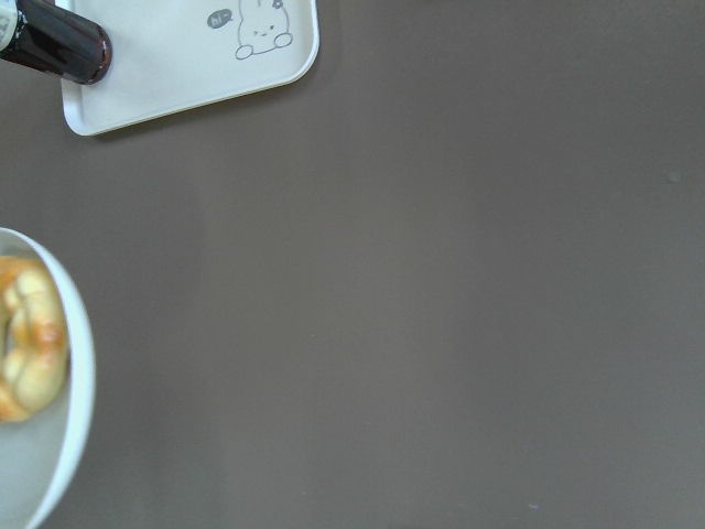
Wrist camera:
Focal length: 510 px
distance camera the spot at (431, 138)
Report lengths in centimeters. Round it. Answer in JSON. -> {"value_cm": 40}
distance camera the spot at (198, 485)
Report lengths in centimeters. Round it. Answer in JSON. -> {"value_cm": 49}
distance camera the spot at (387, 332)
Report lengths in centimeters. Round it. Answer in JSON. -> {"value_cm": 41}
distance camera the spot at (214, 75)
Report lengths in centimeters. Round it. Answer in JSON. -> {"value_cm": 48}
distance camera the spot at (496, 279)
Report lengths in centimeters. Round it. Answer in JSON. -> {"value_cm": 38}
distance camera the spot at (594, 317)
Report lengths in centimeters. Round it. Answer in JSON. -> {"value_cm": 35}
